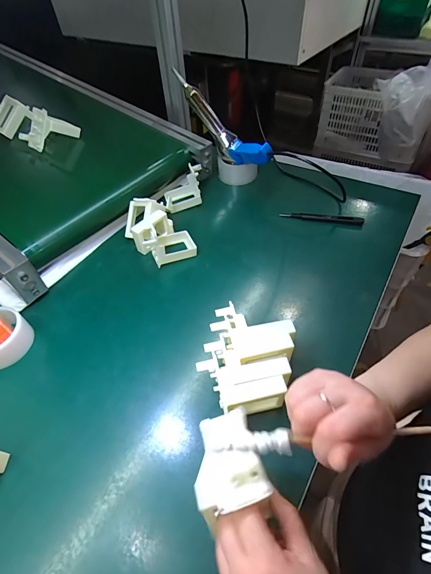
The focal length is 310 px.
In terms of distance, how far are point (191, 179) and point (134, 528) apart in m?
0.587

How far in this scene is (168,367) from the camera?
1.462 ft

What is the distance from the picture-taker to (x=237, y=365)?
1.232 feet

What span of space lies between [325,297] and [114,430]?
1.190ft

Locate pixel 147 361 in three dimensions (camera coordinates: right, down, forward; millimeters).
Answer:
(-100, 111, 458)

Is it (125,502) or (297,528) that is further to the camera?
(125,502)

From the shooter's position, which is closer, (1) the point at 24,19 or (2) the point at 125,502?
(2) the point at 125,502

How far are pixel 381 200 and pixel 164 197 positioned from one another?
1.487 ft

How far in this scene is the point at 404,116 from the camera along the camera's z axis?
4.309 ft

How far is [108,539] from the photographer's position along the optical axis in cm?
32.1

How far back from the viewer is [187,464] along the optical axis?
367 mm

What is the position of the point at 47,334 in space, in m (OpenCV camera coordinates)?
(-0.271, 0.076, 0.499)

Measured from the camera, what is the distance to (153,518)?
0.337 meters

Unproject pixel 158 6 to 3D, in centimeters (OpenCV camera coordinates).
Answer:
(-10.9, -53.7, 59.3)

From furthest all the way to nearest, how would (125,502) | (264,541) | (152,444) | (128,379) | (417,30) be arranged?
(417,30) → (128,379) → (152,444) → (125,502) → (264,541)

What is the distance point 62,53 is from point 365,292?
1.803 m

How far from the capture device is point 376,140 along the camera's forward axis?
1.465 m

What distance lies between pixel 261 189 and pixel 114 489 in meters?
0.609

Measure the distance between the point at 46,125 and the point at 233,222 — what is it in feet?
1.383

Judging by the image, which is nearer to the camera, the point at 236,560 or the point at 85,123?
the point at 236,560

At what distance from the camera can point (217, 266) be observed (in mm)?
575

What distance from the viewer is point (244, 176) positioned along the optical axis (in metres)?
0.710

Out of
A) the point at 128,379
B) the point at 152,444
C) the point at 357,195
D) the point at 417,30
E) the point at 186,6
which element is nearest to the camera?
the point at 152,444
